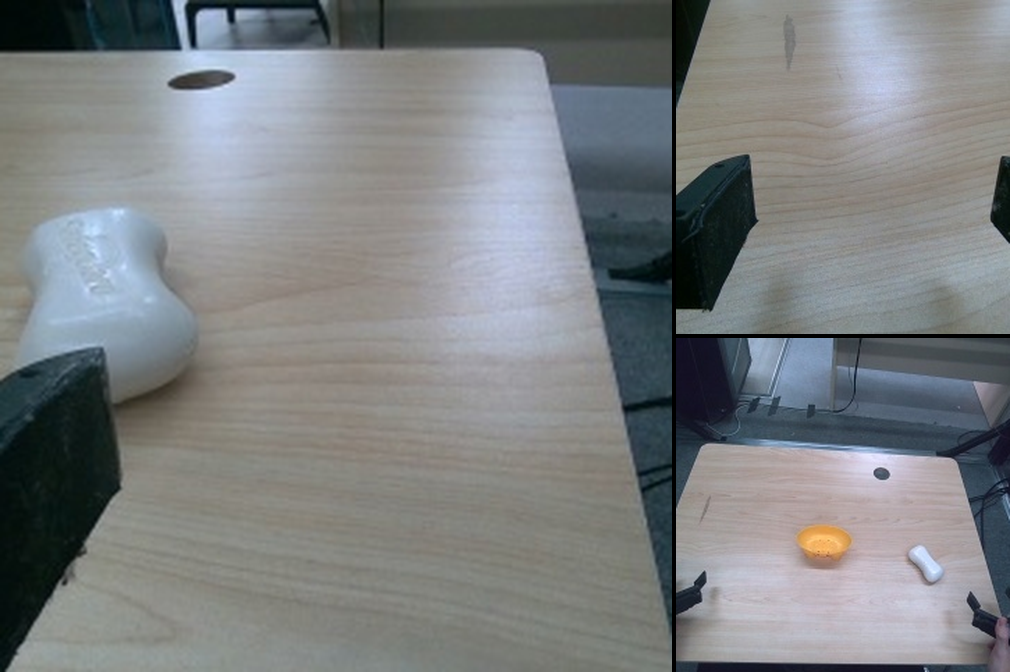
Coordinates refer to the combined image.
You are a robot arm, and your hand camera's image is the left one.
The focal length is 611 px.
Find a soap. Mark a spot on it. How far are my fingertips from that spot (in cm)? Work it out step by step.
Where the fingertips would meet: pixel (414, 370), depth ~ 11.2 cm
Soap: pixel (107, 298), depth ~ 17.6 cm
Forward = object depth - fingertip depth = 17.6 - 11.2 = 6.4 cm
Right of the fingertips ~ -8.4 cm
Down from the fingertips ~ -1.7 cm
Total distance = sqrt(forward**2 + right**2 + down**2) = sqrt(6.4**2 + (-8.4)**2 + (-1.7)**2) = 10.7 cm
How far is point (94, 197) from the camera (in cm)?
30.0
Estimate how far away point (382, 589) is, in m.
0.133
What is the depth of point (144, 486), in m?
0.159
